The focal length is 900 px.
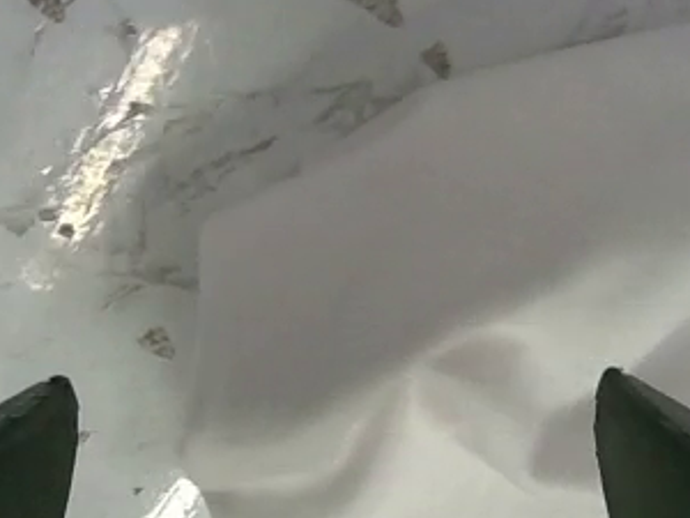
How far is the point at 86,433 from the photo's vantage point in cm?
22.0

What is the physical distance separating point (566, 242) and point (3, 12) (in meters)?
0.106

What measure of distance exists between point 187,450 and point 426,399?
4.7 centimetres

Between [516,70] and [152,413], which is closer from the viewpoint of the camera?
[516,70]

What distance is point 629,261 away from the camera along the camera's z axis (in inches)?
6.27

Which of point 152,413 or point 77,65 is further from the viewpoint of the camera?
point 152,413

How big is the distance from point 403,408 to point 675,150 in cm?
6.9

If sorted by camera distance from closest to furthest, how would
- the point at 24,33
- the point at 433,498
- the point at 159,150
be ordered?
the point at 24,33
the point at 159,150
the point at 433,498

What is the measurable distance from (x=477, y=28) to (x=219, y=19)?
5.4 cm

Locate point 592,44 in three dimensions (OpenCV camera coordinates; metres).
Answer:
(0.050, -0.043, 0.183)

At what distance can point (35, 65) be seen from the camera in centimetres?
16.4

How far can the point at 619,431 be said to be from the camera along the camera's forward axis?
13.7cm

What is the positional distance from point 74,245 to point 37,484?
2.76 inches

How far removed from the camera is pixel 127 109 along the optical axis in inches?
6.86

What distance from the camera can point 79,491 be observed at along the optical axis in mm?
230

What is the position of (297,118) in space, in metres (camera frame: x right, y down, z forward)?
(-0.010, -0.029, 0.188)

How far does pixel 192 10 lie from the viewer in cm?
16.7

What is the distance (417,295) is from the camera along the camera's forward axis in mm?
162

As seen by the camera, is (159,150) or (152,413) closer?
(159,150)

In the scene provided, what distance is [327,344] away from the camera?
0.164 metres

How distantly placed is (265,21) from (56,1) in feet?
0.125

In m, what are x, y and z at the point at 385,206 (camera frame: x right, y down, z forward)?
(0.008, -0.010, 0.170)

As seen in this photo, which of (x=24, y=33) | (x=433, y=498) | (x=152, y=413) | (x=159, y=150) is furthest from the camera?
(x=152, y=413)
